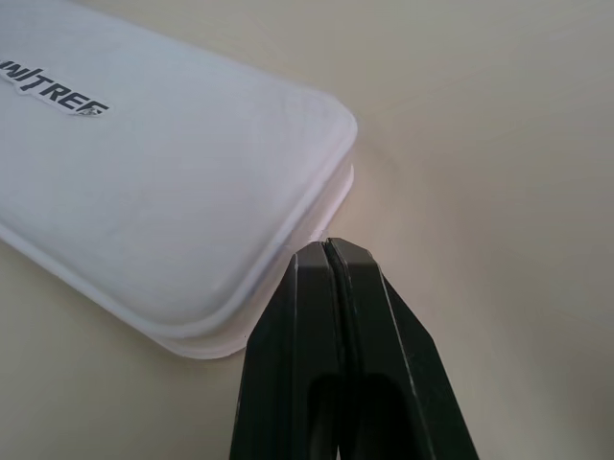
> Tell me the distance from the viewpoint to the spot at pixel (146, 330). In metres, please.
0.088
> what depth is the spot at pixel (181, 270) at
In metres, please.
0.089
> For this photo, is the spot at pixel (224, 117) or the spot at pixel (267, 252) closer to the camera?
spot at pixel (267, 252)
